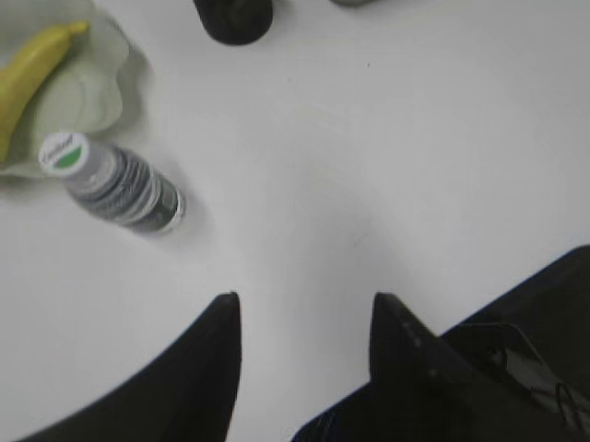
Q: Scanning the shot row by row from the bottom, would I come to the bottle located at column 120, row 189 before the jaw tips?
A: no
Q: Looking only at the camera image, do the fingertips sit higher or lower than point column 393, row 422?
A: higher
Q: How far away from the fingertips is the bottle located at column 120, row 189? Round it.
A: 9 in
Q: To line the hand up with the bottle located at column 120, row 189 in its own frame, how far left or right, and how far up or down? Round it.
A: left 5 in; down 1 in
